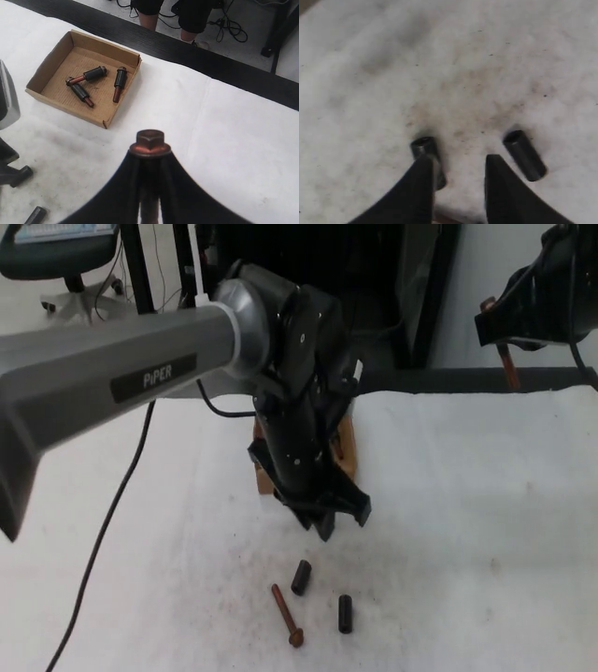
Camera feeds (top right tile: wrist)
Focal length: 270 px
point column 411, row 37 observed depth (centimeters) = 18.4
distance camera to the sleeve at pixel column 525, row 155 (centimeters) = 19.6
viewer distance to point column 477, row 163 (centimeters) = 20.7
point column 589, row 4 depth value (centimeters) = 19.9
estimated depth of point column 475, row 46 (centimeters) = 19.1
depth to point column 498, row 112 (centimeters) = 20.3
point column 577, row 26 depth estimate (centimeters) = 20.1
